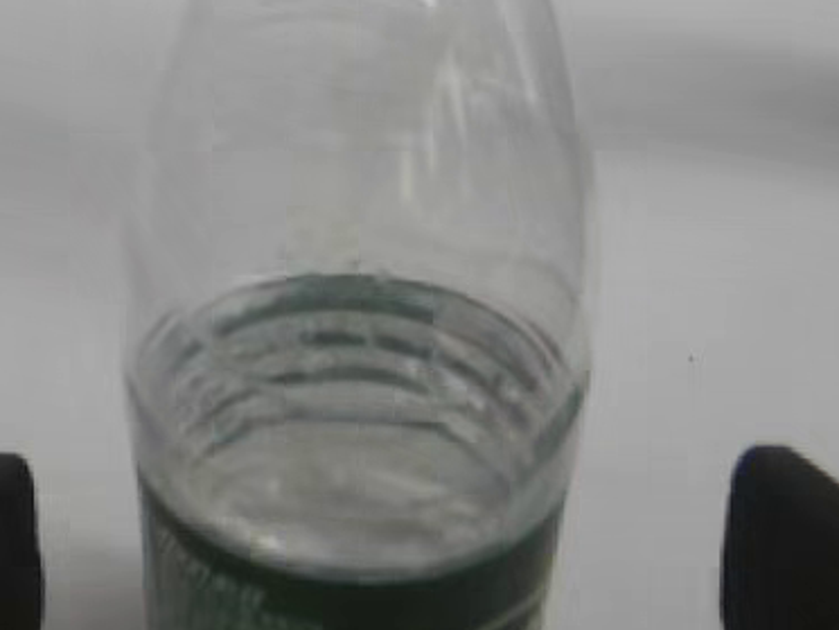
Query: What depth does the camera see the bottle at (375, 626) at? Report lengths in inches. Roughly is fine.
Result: Approximately 5 inches.
